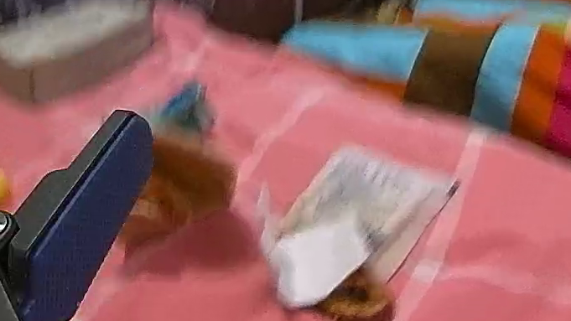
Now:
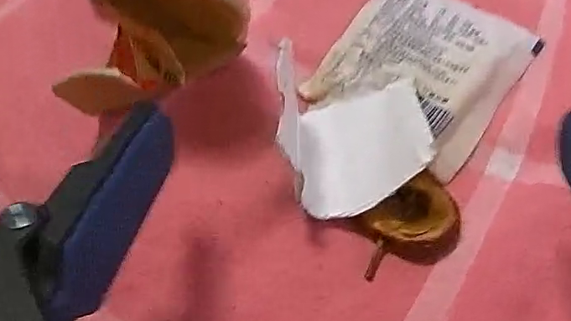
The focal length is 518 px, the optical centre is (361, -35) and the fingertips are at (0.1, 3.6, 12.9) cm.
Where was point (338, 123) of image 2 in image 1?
[303, 245]
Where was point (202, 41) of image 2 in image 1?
[202, 194]
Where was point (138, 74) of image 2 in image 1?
[155, 214]
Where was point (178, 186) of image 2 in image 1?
[184, 289]
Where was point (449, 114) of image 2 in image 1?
[384, 235]
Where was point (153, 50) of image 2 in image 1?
[167, 198]
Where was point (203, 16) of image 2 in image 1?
[203, 174]
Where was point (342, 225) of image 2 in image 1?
[308, 311]
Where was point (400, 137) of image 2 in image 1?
[345, 249]
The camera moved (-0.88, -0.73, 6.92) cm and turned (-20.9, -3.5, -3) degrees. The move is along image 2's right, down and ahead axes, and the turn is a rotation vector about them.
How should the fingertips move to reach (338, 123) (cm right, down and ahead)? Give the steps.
Same point in image 1: (303, 245)
Lens distortion: too large to triangulate
Depth: about 14.5 cm
Right of the camera: about -0.7 cm
Down from the camera: about 4.6 cm
From the fingertips = (right, down, depth) - fingertips = (-0.7, 4.6, 14.5) - (0.1, 3.6, 12.9) = (-0.8, 1.0, 1.6) cm
If I closed now, would that point be between the fingertips? maybe
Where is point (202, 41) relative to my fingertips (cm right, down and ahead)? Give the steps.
Same point in image 1: (202, 194)
Lens distortion: too large to triangulate
Depth: about 15.8 cm
Right of the camera: about -5.0 cm
Down from the camera: about 2.4 cm
From the fingertips = (right, down, depth) - fingertips = (-5.0, 2.4, 15.8) - (0.1, 3.6, 12.9) = (-5.1, -1.2, 2.9) cm
If I closed now, would that point be between the fingertips? no
